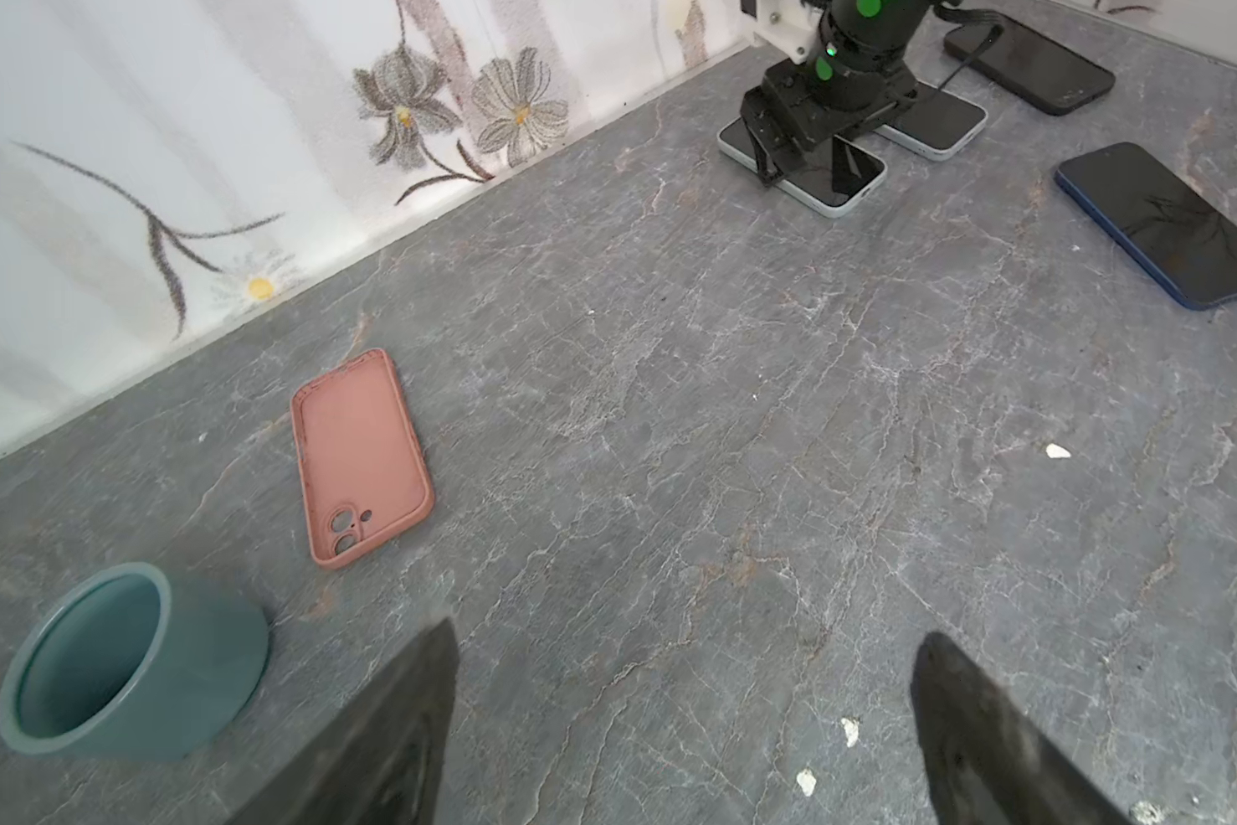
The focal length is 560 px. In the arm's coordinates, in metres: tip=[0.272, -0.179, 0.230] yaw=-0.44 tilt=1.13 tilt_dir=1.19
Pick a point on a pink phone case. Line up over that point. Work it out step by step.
Pink phone case: at (362, 460)
Spot straight below the gripper: (737, 749)
Gap right in the image ~ -0.249 m
Gap up in the image ~ 0.157 m
Image right, in the arm's axes = (cos(yaw), sin(yaw)) = (cos(-0.44), sin(-0.44)) = (0.905, -0.426)
Image up, in the arm's axes = (-sin(yaw), cos(yaw)) = (0.426, 0.905)
Move = gap right * image right + gap up * image up = -0.249 * (0.905, -0.426) + 0.157 * (0.426, 0.905) = (-0.158, 0.248) m
New position = tip + move = (0.272, -0.179) + (-0.158, 0.248) = (0.114, 0.069) m
Length of the move = sqrt((-0.158)**2 + 0.248**2) = 0.294 m
Already lined up (within 0.02 m)? 0.294 >= 0.02, so no
